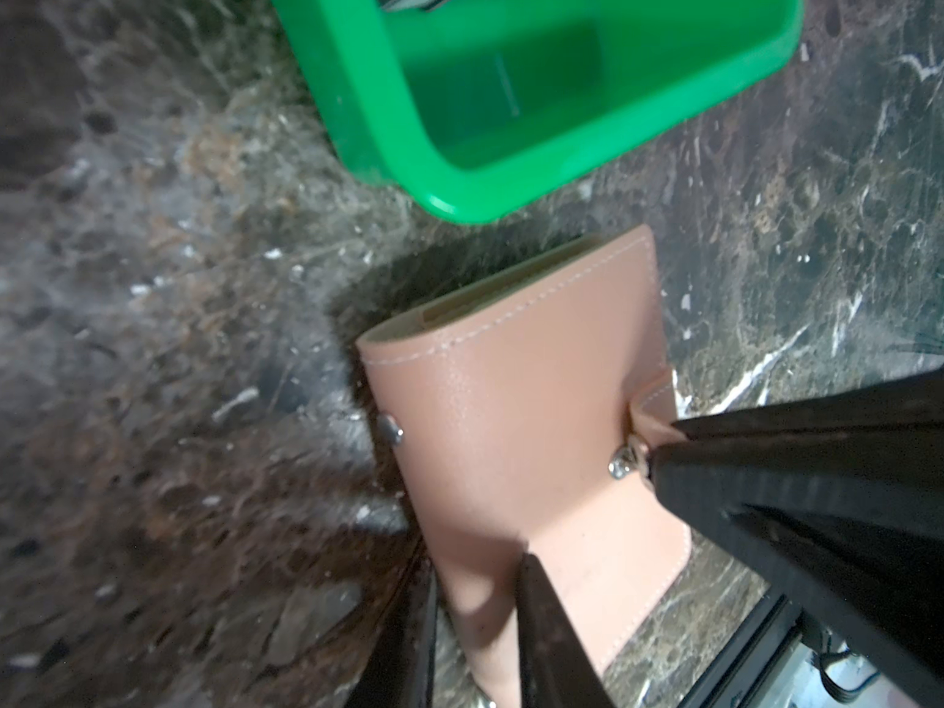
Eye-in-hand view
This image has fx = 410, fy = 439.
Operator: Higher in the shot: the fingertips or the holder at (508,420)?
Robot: the holder at (508,420)
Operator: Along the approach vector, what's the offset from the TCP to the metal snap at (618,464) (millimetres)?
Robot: about 19 millimetres
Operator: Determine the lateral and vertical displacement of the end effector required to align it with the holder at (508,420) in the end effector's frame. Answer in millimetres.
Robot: right 8 millimetres; up 37 millimetres
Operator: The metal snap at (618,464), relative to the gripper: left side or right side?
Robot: right
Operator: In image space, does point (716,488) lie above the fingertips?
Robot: yes
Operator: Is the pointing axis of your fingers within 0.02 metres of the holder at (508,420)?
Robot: no
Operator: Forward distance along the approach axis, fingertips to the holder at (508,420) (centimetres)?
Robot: about 0.6 centimetres
